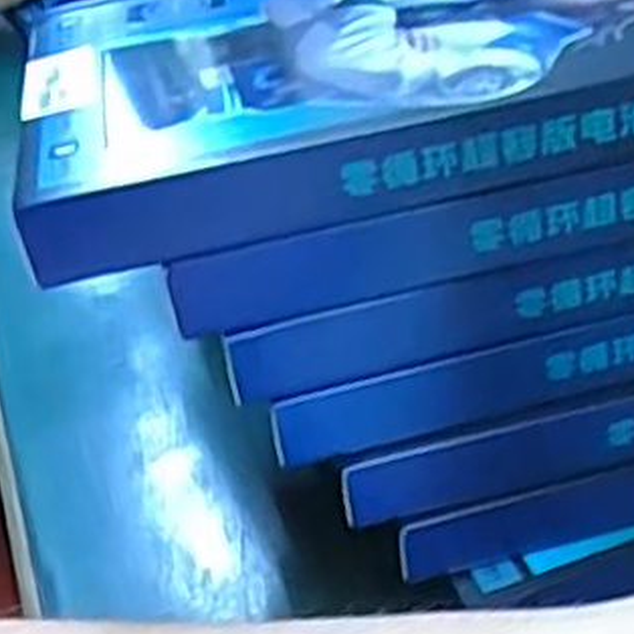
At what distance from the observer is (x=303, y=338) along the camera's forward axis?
0.222 meters

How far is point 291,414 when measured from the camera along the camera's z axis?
0.753ft

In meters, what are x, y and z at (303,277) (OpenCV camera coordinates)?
(-0.002, -0.007, 0.215)

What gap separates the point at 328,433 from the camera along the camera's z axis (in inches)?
9.20

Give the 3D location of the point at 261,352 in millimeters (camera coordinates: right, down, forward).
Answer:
(-10, 7, 221)

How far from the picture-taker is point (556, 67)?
0.696 ft

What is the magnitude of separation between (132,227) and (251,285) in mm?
24

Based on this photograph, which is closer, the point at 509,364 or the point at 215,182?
the point at 215,182

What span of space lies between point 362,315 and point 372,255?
0.50 inches

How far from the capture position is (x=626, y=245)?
22.5cm

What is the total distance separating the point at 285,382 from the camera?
226mm

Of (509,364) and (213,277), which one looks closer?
(213,277)

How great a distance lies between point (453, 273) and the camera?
0.221 m

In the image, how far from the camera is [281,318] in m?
0.219

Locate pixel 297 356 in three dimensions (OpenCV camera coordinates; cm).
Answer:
(-0.4, 0.7, 22.4)

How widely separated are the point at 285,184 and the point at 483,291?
0.045 meters

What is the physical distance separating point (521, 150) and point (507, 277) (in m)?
0.026

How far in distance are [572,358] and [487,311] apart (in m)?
0.023

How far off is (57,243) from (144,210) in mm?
16

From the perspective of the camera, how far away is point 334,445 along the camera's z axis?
0.235 meters
